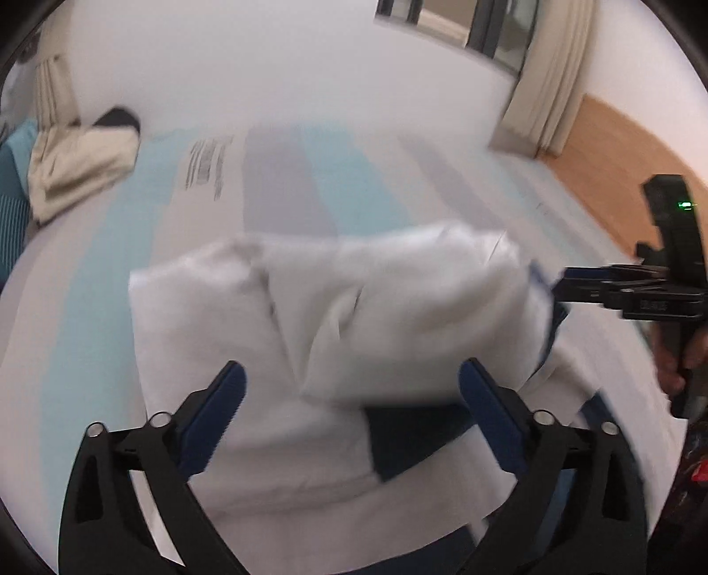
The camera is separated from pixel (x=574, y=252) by 0.472 metres.
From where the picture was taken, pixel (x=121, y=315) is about 0.219 metres away.
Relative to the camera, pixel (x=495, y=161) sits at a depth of 0.699 metres.
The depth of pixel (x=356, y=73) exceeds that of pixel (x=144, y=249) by 0.277 metres.
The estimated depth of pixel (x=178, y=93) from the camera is 0.469 metres.
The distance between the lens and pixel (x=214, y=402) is 0.080 metres.
